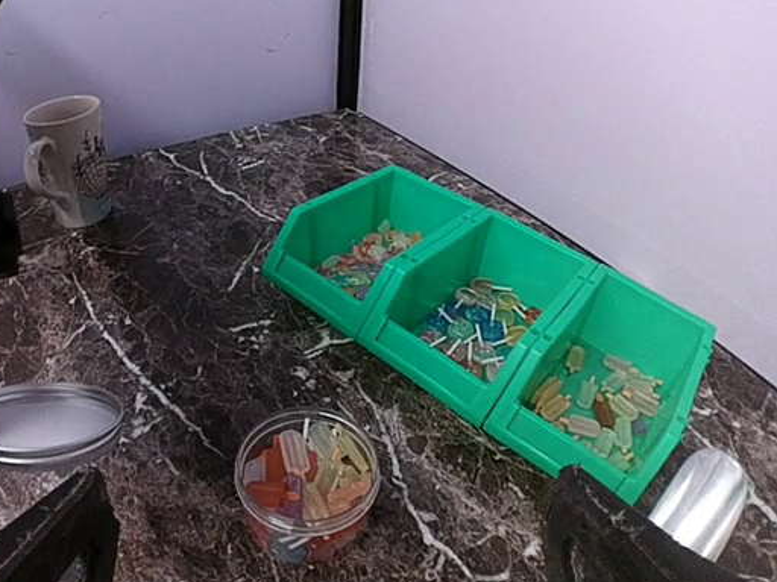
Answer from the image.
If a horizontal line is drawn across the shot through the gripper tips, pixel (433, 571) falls below it.
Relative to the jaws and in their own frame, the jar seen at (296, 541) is 1.8cm left, 17.3cm down and 9.6cm forward.
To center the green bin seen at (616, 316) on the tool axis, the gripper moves 25.2cm right and 14.7cm down.
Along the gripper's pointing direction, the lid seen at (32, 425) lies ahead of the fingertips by 8.4cm.
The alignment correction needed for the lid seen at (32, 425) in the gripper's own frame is 13.7cm left and 7.8cm down.
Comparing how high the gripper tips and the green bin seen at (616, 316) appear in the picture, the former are lower.
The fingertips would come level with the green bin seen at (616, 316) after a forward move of 27.5cm.
